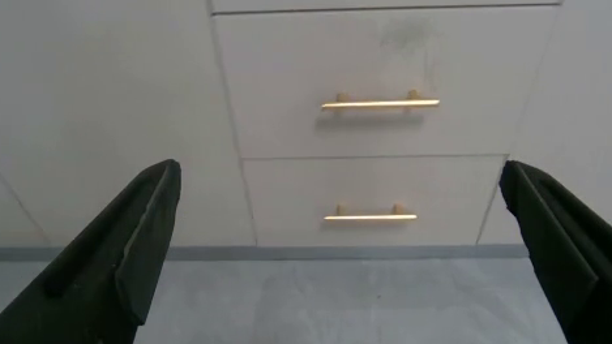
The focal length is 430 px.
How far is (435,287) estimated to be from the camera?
2.522ft

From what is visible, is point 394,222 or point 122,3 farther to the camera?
point 394,222

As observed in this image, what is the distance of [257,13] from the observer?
0.504 m

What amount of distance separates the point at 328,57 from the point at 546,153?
1.208ft

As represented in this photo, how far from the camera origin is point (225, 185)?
2.337 ft

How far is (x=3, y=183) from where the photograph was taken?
0.736 metres

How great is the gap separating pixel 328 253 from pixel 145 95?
17.74 inches

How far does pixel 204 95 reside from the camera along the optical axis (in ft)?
1.926

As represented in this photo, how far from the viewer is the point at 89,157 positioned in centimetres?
68.2

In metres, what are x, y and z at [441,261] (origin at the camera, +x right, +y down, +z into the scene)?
(0.260, 0.172, 0.807)

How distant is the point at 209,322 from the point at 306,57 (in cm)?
50.1

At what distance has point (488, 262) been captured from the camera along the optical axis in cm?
79.9

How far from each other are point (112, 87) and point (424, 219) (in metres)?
0.545

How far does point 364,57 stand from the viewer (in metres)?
0.539

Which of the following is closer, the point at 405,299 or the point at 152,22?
the point at 152,22

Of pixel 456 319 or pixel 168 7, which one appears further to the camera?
pixel 456 319

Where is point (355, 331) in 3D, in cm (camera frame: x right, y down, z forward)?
(8.5, 27.6, 72.5)

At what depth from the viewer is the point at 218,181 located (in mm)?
706

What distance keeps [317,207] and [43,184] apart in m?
0.472

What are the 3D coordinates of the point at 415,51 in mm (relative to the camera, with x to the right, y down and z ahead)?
(136, -149, 529)

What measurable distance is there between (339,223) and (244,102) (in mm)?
305
